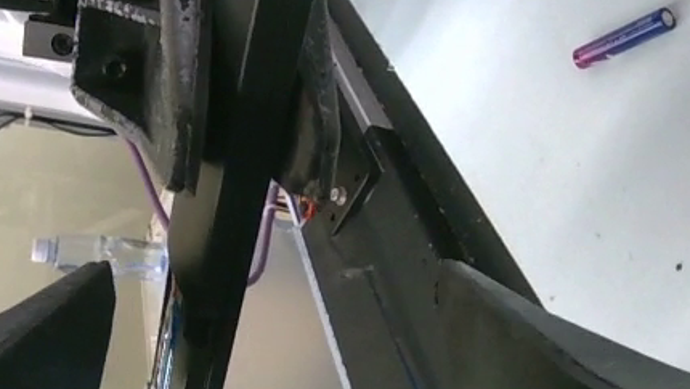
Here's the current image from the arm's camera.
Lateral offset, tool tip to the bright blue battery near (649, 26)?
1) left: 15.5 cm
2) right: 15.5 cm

2

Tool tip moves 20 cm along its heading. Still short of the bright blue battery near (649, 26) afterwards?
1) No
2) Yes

1

